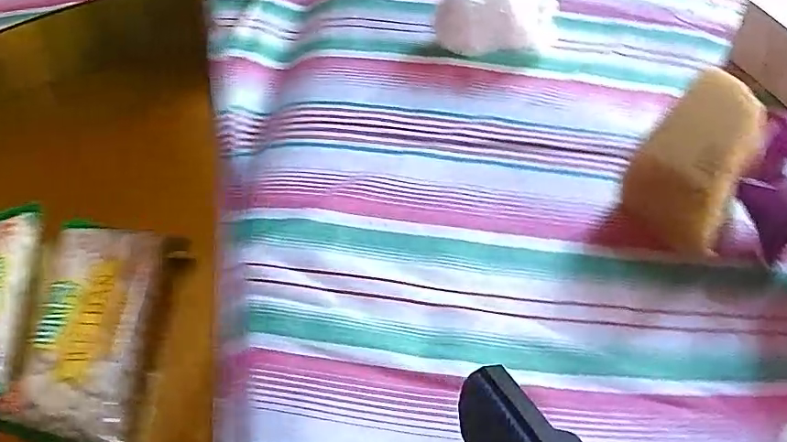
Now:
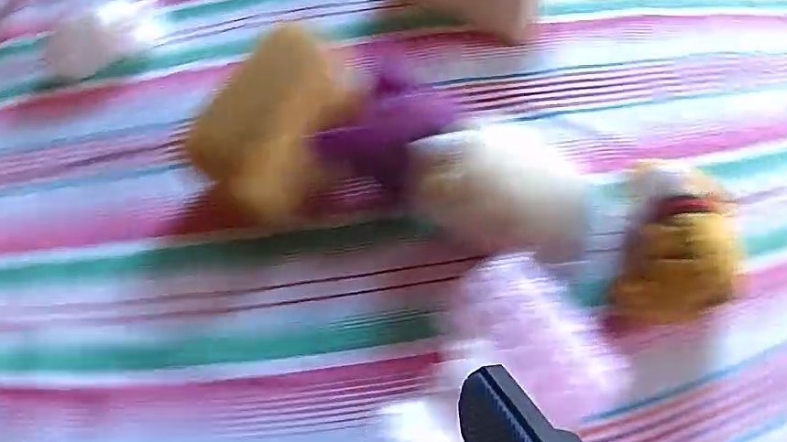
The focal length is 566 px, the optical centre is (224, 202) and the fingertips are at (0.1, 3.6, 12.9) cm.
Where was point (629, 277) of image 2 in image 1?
out of view
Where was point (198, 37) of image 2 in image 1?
[575, 50]
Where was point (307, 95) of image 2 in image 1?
[741, 144]
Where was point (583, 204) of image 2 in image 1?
out of view
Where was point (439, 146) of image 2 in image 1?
out of view
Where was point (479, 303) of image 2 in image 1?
out of view
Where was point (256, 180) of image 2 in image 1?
[709, 212]
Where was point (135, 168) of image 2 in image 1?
[541, 165]
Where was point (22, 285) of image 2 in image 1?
[428, 259]
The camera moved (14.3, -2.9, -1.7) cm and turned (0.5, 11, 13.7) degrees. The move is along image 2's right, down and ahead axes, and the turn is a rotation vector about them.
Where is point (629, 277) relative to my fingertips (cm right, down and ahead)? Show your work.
Match in image 1: out of view, so can't triangulate
Depth ≈ 17.0 cm
Right of the camera ≈ 15.2 cm
Down from the camera ≈ 2.8 cm
Offset = (right, down, depth) - fingertips = (15.2, 2.8, 17.0) - (0.1, 3.6, 12.9) = (15.1, -0.8, 4.1) cm
Would closing now pinch that exact spot? no
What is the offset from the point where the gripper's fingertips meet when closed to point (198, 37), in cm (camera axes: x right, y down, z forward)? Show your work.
Match in image 1: (575, 50)
Lens distortion: too large to triangulate
Depth ≈ 33.4 cm
Right of the camera ≈ -1.6 cm
Down from the camera ≈ -10.1 cm
Offset = (right, down, depth) - fingertips = (-1.6, -10.1, 33.4) - (0.1, 3.6, 12.9) = (-1.7, -13.7, 20.5) cm
Would closing now pinch that exact spot? no
